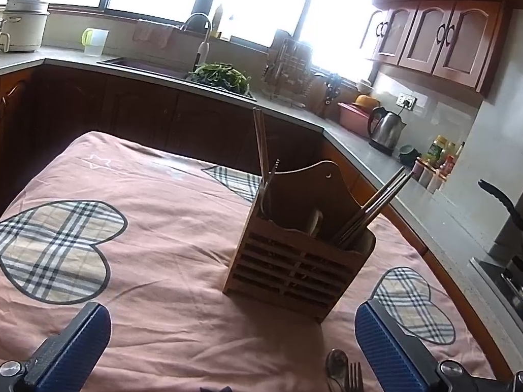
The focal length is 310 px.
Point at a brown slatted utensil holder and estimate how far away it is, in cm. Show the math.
Pixel: (280, 266)
Edges: (283, 307), (335, 164)
Span in pixels = sqrt((335 - 283)**2 + (307 - 164)**2) = 152 px
Actual span ~ 19.0 cm
Distance = focal length * actual span / span in pixels = 310 * 19.0 / 152 = 38.8 cm
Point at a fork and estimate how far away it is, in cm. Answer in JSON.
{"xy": [353, 385], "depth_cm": 30.3}
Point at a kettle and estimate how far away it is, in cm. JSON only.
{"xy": [384, 133], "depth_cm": 148.7}
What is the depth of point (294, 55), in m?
1.611
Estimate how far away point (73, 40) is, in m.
1.608
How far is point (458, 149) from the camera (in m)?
1.131
